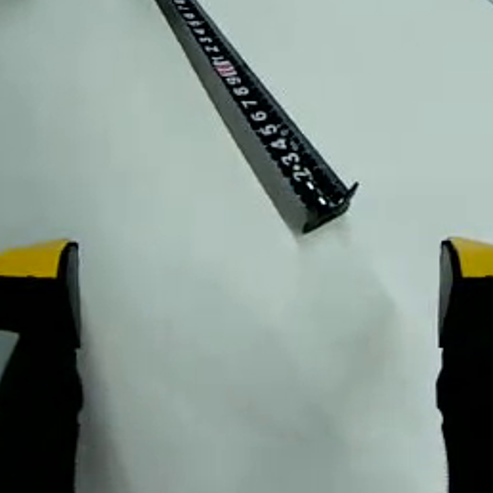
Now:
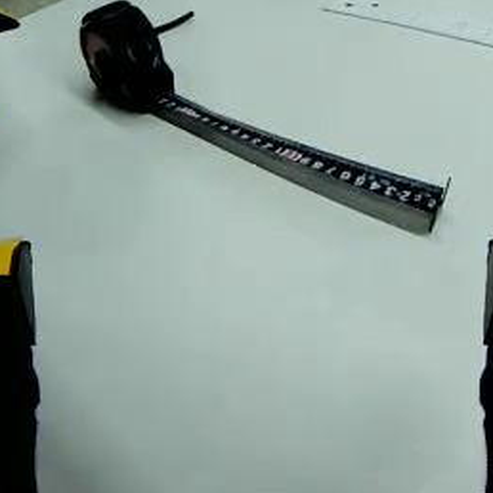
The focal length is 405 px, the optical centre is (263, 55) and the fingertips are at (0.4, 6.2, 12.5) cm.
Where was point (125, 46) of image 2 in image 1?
out of view
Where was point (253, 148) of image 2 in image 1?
[199, 45]
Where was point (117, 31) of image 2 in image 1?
out of view
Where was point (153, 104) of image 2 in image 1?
out of view
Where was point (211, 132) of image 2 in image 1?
[176, 16]
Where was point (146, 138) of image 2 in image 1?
[123, 2]
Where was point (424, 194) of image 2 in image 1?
[321, 184]
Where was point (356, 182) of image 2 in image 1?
[263, 129]
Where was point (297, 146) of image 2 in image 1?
[238, 61]
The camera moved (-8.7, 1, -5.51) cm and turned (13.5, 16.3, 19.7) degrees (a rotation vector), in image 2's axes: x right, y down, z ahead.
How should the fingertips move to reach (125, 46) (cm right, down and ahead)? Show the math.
Match in image 1: out of view, so can't triangulate
Depth by eye ≈ 31.4 cm
Right of the camera ≈ -11.2 cm
Down from the camera ≈ -0.7 cm
From the fingertips = (right, down, depth) − fingertips = (-11.2, -0.7, 31.4) − (0.4, 6.2, 12.5) = (-11.6, -6.9, 18.9) cm
Between the fingers? no
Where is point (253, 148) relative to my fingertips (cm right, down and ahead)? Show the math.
Match in image 1: (199, 45)
Lens distortion: small
Corrected for the turn = (199, 45) rotated by (-13.5, -16.3, -19.7) degrees = (88, 191)
Disparity in x = 88 − 253 = -165 px
Pixels from centre = 88 − 263 = -175 px
Depth = (focal length × move right − pixels from centre × move ahead) ÷ disparity = (405 × (-8.7) − (-175) × (-5.51)) ÷ (-165) = (-3523.5 − 964.25) ÷ (-165) = -4487.75 ÷ (-165) = 27.2 cm
Right of the camera ≈ -0.7 cm
Down from the camera ≈ 6.4 cm
From the fingertips = (right, down, depth) − fingertips = (-0.7, 6.4, 27.2) − (0.4, 6.2, 12.5) = (-1.1, 0.2, 14.7) cm
Between the fingers? no
